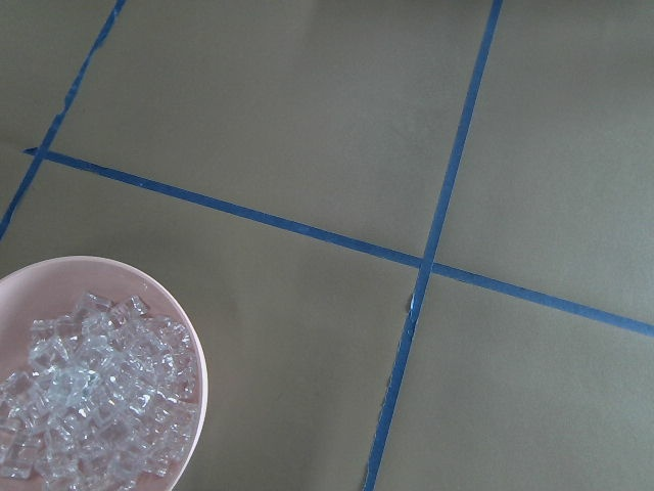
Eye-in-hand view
Operator: What's the as-the-crow-flies distance from point (504,291) to point (271,36) in centimetres? Roughly is fine. Tell me briefly.
Robot: I'd say 36 centimetres.
Operator: Need depth of point (504,291) from the camera. Answer in centimetres. Roughly is fine. Tell me briefly.
Robot: About 43 centimetres.
Operator: what is distance between point (590,349) and point (85,20)
Answer in centimetres. Roughly is fine. Tell me briefly.
Robot: It's about 62 centimetres.
Operator: Check if point (271,36) is closer to camera than point (590,349).
Robot: no
